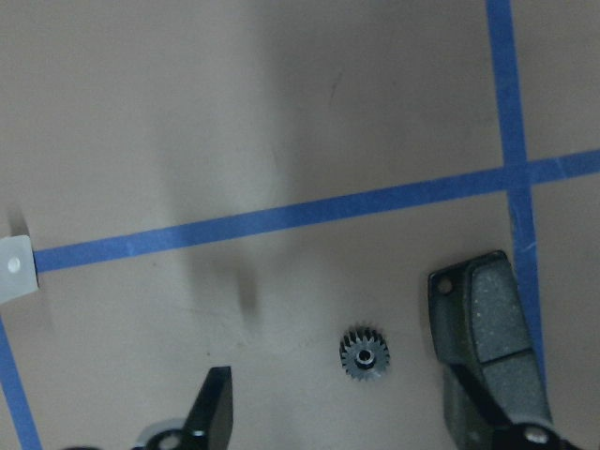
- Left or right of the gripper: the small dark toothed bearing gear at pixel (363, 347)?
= right
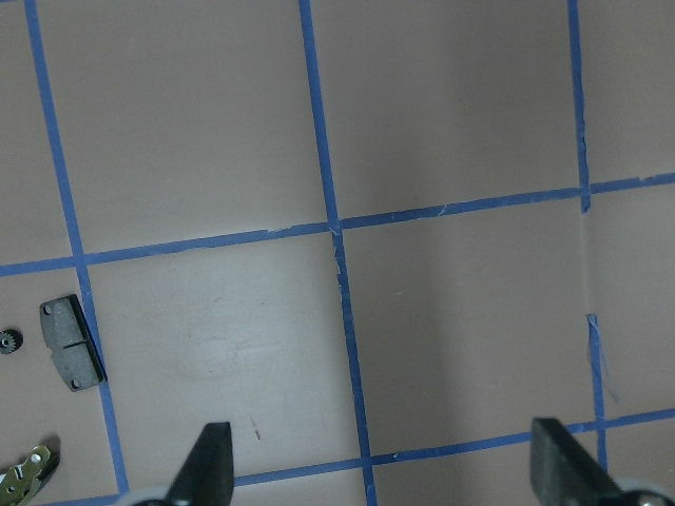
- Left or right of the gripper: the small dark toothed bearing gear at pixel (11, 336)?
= left
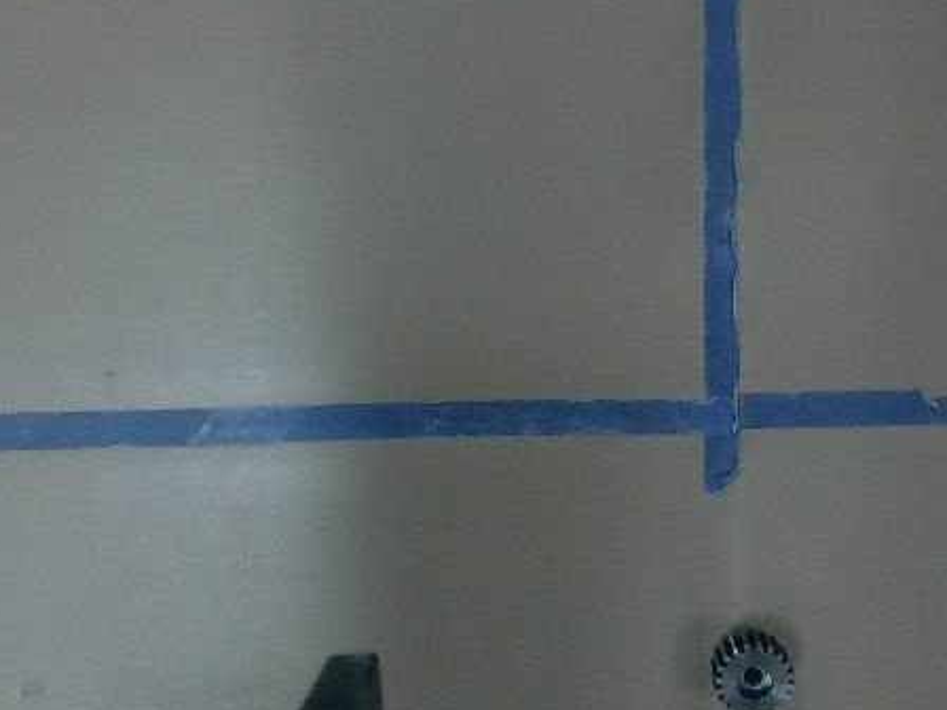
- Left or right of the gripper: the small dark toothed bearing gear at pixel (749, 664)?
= right
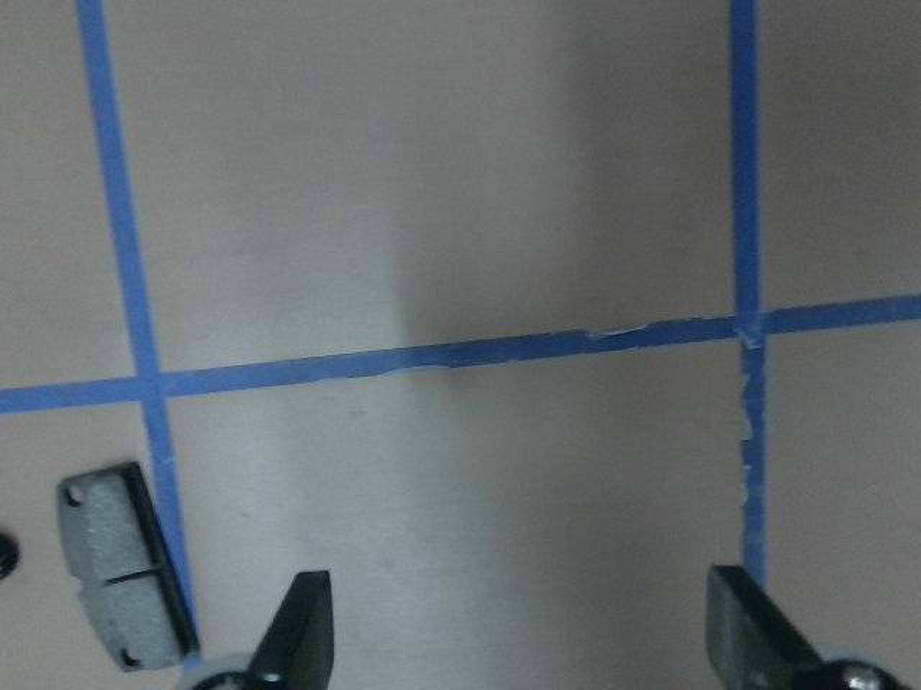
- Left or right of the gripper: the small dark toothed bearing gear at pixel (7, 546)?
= left
